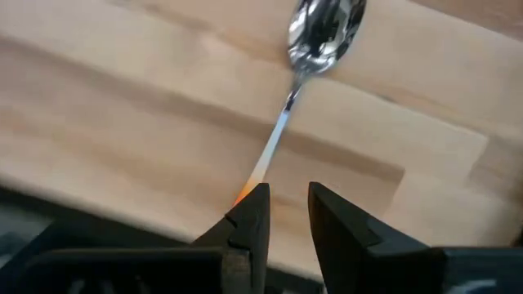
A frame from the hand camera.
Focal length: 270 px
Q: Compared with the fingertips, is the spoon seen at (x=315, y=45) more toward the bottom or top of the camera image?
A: top
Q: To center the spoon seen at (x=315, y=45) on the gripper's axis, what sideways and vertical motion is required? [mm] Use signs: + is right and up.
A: (17, 57)
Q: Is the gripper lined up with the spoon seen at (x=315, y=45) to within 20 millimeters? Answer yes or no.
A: no
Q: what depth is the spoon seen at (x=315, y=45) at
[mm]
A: 149
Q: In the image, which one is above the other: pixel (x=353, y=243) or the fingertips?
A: the fingertips
